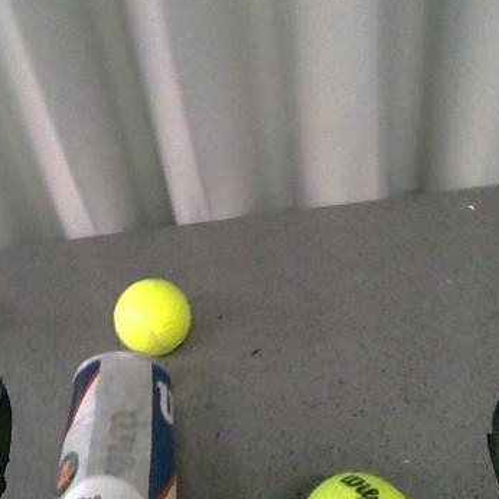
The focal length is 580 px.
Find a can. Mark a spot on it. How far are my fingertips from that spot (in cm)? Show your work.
Where the fingertips would meet: pixel (240, 404), depth ~ 10.0 cm
Can: pixel (116, 486), depth ~ 33.0 cm
Forward = object depth - fingertip depth = 33.0 - 10.0 = 23.0 cm
Right of the fingertips ~ -5.3 cm
Down from the fingertips ~ 9.9 cm
Distance = sqrt(forward**2 + right**2 + down**2) = sqrt(23.0**2 + (-5.3)**2 + 9.9**2) = 25.6 cm
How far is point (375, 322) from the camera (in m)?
0.504
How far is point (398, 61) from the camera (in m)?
0.584
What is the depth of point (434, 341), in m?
0.475
